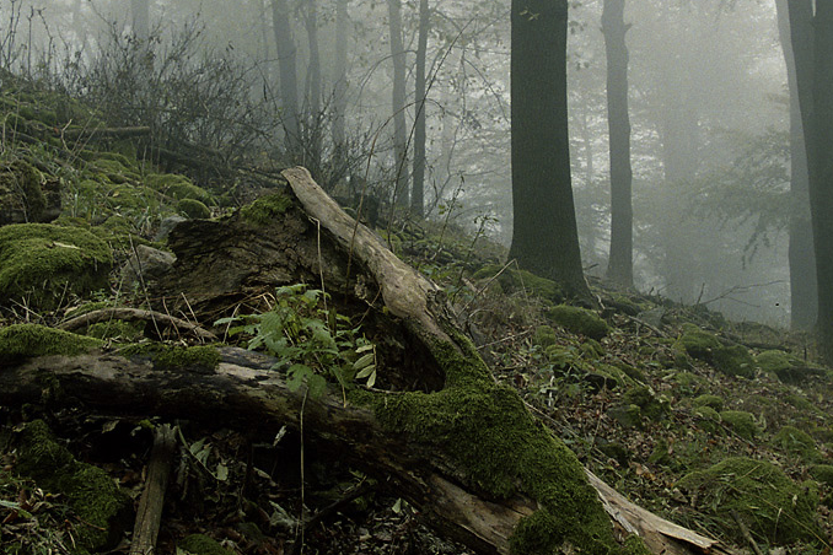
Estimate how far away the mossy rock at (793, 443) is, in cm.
600.2
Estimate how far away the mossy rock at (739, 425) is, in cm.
613.7
